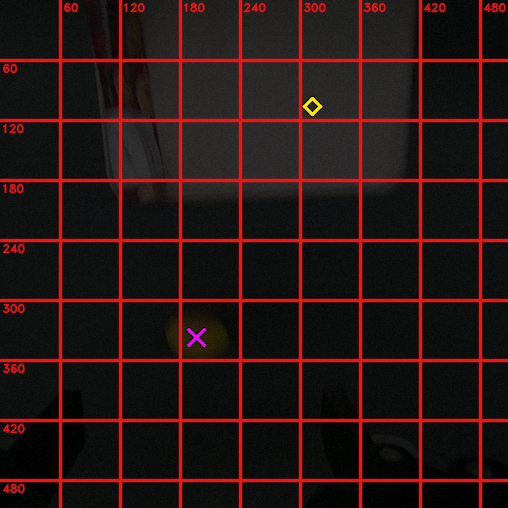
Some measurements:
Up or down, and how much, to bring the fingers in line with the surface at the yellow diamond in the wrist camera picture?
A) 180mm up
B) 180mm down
A

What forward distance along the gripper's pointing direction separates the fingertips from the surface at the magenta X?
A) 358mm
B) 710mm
A

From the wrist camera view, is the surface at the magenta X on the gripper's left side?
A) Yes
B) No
A

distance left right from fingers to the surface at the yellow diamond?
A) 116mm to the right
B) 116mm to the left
A

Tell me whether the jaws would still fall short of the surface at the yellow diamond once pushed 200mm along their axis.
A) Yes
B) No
A

